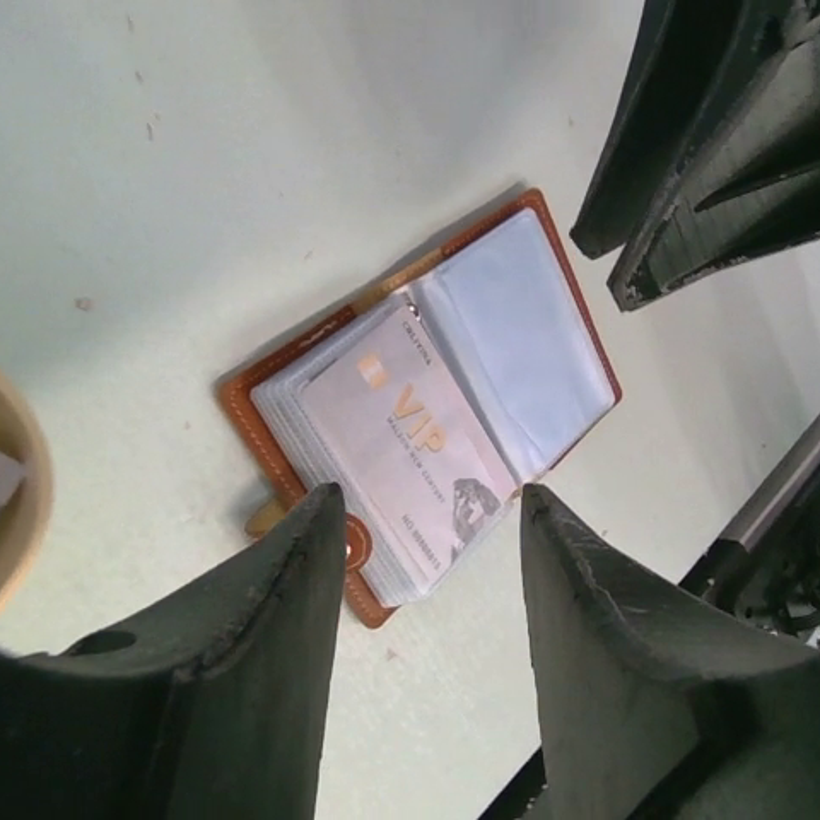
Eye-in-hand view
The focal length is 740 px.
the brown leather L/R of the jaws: Left.
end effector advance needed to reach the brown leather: 79 millimeters.
